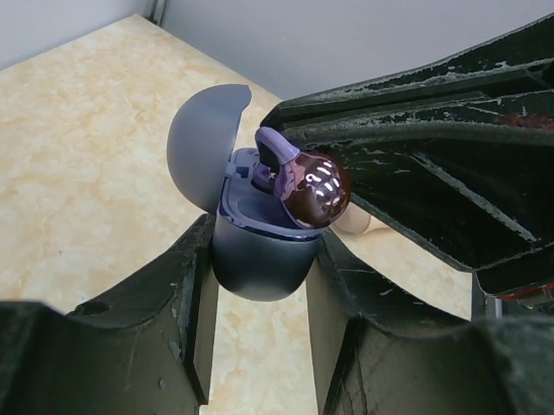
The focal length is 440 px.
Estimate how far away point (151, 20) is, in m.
0.850
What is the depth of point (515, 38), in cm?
10.7
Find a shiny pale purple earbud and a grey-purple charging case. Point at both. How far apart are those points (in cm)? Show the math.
Shiny pale purple earbud: at (302, 177), depth ≈ 10.5 cm
Grey-purple charging case: at (264, 248), depth ≈ 10.3 cm
Difference across the image ≈ 1.9 cm
Depth difference = 10.5 − 10.3 = 0.2 cm
Total distance = √(difference across the image² + depth difference²) = √(1.9² + 0.2²) = 1.9 cm
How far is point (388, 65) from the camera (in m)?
0.745
